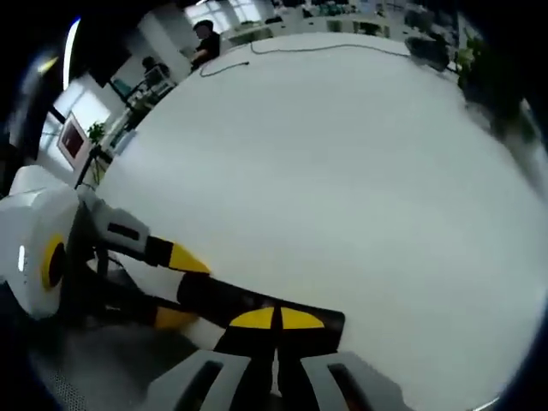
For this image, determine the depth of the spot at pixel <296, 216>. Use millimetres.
161 mm.
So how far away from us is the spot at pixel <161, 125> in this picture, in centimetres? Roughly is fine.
38 cm.
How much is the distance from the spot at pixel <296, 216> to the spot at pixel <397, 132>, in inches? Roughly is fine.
7 in.
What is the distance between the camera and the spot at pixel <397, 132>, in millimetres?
165 mm.
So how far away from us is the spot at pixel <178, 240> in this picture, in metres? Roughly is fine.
0.19 m.
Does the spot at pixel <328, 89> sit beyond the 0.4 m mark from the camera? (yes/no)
No.
